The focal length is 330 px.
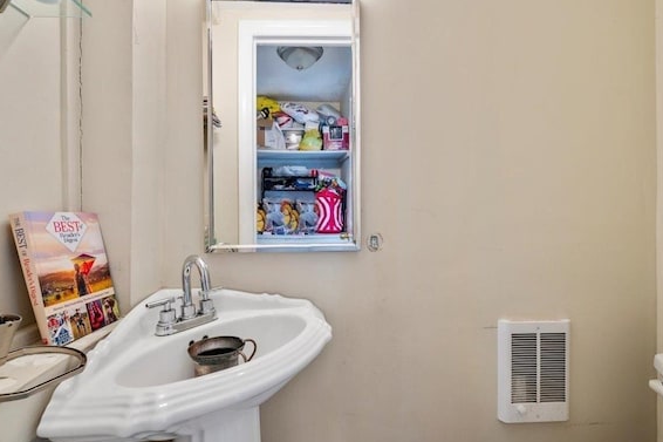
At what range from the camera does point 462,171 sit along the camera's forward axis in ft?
3.56

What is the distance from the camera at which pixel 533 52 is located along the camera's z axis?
1.09 meters

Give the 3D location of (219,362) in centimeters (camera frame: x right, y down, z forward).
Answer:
(-25, 32, 73)

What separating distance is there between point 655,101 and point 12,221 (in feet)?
6.03

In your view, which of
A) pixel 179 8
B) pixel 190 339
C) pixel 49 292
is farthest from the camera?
pixel 179 8

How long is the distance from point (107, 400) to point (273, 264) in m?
0.57

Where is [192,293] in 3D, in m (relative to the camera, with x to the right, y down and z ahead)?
(-0.41, 0.21, 0.95)

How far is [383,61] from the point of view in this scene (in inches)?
41.3

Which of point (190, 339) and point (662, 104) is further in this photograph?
point (662, 104)

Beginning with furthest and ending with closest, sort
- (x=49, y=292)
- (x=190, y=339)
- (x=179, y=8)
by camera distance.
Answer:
(x=179, y=8), (x=190, y=339), (x=49, y=292)

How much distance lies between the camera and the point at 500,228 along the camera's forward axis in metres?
1.10

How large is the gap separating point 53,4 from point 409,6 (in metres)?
0.96

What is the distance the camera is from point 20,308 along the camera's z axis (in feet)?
2.11

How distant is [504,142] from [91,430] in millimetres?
1254

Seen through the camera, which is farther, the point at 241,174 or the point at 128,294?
the point at 241,174

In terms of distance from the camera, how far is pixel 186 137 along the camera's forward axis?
100 centimetres

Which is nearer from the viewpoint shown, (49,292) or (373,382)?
(49,292)

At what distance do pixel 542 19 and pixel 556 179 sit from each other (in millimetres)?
535

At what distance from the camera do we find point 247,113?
102 cm

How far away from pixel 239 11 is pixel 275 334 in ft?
3.25

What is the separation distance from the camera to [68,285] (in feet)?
2.23

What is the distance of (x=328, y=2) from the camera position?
1014mm

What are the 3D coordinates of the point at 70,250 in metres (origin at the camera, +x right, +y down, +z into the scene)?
(-0.58, 0.07, 0.70)
